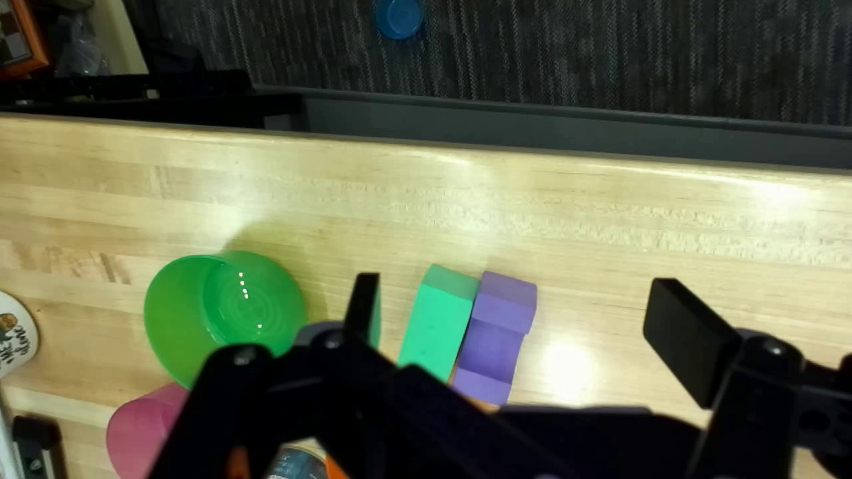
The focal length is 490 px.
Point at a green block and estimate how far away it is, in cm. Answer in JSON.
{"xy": [435, 326], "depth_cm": 31.3}
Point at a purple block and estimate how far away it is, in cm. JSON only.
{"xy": [496, 319], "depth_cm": 30.6}
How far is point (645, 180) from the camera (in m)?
0.295
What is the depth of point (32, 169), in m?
0.411
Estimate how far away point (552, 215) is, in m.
0.314
